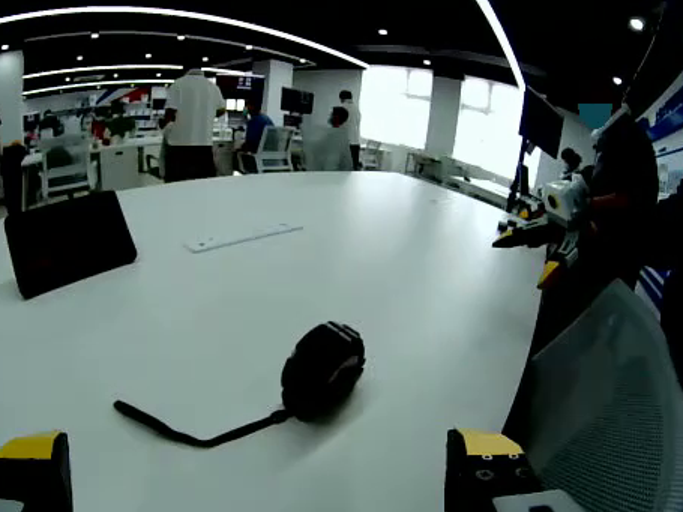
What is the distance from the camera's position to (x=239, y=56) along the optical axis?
5.932m

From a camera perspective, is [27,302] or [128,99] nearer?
[27,302]

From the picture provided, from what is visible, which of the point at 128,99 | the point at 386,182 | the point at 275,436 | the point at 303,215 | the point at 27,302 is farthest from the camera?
the point at 128,99

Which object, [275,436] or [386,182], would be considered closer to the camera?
[275,436]

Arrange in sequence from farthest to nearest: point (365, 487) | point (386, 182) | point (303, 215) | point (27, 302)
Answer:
point (386, 182)
point (303, 215)
point (27, 302)
point (365, 487)

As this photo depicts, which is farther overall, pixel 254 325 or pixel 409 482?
pixel 254 325

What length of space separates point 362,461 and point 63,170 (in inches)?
124.22

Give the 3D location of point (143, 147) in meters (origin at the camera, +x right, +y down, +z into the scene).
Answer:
(-2.269, -1.347, 3.082)

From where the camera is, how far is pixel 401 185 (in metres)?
1.505

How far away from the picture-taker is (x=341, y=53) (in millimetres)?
5420

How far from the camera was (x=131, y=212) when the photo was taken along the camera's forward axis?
2.234 feet

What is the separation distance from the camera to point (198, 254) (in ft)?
1.765

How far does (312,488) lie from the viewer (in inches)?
8.35

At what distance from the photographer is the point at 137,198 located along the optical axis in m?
0.785

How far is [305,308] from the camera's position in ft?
1.464

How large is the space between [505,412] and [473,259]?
1.656 ft

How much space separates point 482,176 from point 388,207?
4.527 meters

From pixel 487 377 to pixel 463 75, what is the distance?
6.032 m

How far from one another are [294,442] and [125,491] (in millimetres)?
159

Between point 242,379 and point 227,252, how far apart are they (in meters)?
0.311

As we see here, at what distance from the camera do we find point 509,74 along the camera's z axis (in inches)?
170.39

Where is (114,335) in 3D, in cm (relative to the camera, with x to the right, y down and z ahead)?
(-27.4, 9.7, 30.8)

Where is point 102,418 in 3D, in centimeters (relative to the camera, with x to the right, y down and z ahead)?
(-21.9, 15.4, 20.8)
